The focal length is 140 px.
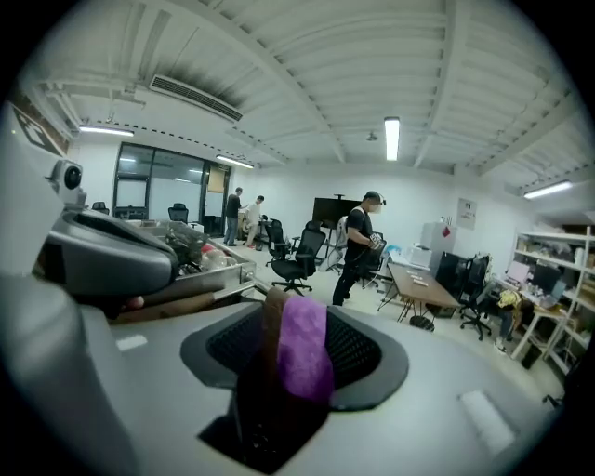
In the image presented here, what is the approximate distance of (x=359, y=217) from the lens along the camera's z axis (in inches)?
54.44

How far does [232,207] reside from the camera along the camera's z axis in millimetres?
3645

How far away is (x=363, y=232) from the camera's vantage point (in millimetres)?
1415
